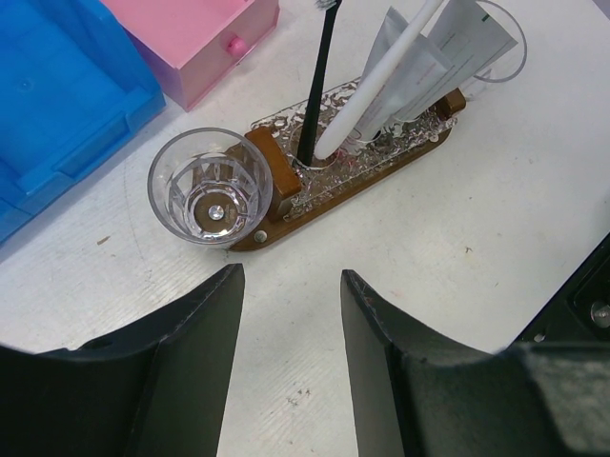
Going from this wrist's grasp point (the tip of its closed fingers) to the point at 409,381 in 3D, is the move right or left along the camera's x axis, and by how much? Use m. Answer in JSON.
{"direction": "right", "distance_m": 0.020}

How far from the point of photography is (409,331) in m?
0.084

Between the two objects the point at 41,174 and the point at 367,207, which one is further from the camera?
the point at 367,207

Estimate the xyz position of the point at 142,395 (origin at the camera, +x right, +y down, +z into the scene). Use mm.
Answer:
(-26, 27, 61)

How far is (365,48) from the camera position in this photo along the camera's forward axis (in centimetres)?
44.0

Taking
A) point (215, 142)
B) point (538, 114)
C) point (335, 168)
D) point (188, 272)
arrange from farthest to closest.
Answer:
point (538, 114) > point (188, 272) > point (335, 168) > point (215, 142)

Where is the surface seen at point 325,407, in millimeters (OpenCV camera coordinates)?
(21, 165, 354)

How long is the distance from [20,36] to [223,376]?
0.419 m

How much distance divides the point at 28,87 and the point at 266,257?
0.280m

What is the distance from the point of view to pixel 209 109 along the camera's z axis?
1.274 feet

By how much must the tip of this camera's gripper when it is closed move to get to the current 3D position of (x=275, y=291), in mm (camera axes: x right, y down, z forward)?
(-21, 40, 216)

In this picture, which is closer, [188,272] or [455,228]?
[188,272]

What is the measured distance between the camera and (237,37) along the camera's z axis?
1.190ft

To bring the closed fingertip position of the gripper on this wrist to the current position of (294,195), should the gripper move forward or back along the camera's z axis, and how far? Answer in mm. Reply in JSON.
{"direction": "forward", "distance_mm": 134}

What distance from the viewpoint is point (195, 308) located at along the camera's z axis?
0.322 feet

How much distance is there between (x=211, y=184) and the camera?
12.99 inches

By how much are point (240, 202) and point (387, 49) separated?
0.177 metres

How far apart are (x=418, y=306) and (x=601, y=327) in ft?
0.734

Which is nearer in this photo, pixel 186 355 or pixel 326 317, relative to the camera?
pixel 186 355

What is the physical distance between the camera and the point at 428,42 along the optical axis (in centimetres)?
21.3

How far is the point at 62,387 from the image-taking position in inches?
1.82

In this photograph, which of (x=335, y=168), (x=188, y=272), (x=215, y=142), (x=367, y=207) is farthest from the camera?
(x=367, y=207)

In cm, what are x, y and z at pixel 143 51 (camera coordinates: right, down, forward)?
(-14.0, -15.8, 32.5)

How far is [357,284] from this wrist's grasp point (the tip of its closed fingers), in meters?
0.037

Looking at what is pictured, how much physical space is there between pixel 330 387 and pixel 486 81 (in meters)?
0.410

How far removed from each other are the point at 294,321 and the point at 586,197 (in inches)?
15.64

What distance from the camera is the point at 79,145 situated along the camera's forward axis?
0.998 feet
